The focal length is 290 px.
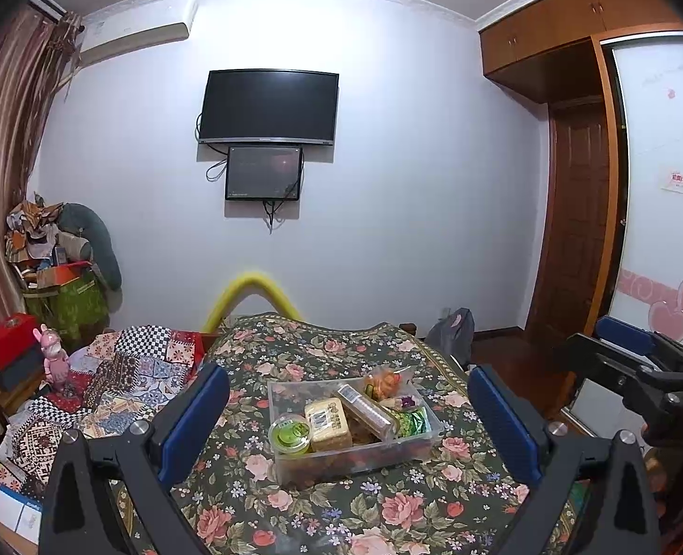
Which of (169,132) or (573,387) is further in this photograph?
(169,132)

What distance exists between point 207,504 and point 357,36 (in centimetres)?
209.9

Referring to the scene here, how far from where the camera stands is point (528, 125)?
1709mm

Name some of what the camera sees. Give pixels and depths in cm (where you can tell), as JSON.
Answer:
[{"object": "tan cracker pack", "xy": [327, 424], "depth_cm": 34.8}, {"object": "orange snack bag", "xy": [382, 383], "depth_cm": 46.6}, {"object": "wooden door", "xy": [572, 224], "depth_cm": 159.3}, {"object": "clear plastic bin", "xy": [350, 467]}, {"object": "patchwork quilt", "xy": [129, 371], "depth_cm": 78.4}, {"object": "green-lidded cup", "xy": [291, 432], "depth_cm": 32.7}]

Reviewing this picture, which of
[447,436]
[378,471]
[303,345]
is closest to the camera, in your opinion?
[378,471]

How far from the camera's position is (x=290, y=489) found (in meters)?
0.325

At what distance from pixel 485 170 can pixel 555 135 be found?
823mm

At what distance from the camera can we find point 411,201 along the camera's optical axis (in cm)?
168.4

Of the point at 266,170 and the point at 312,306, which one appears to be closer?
the point at 266,170

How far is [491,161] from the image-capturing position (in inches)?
67.84

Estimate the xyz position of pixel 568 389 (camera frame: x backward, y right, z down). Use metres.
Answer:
(-1.016, 1.122, 0.552)

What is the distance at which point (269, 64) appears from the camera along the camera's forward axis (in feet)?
4.188

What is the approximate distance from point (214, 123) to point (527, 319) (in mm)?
2663

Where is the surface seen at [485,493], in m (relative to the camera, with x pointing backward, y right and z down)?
(-0.307, 0.217, 0.330)

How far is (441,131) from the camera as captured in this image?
1.596 meters

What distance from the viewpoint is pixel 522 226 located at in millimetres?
1923

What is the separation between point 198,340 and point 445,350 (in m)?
1.292

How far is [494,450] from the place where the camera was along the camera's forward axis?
1.291ft
